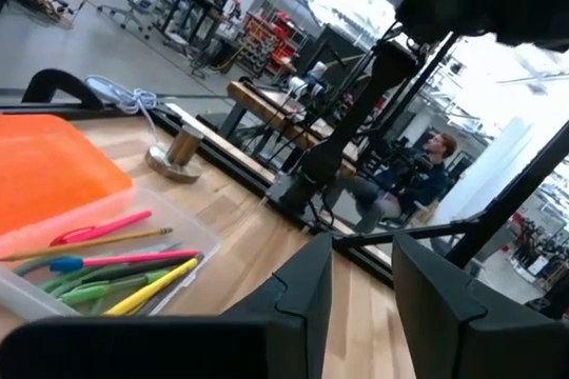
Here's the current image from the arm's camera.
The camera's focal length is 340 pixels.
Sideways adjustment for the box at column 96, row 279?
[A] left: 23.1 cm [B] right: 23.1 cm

A

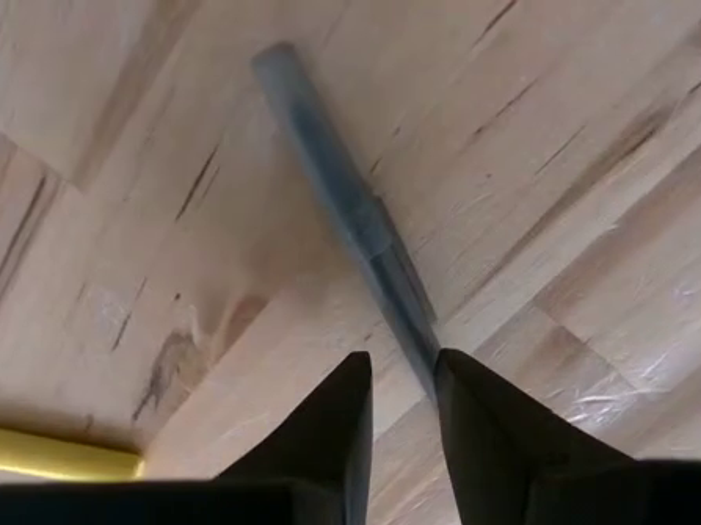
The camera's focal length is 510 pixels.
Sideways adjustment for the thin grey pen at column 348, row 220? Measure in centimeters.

Left: 1.2 cm.

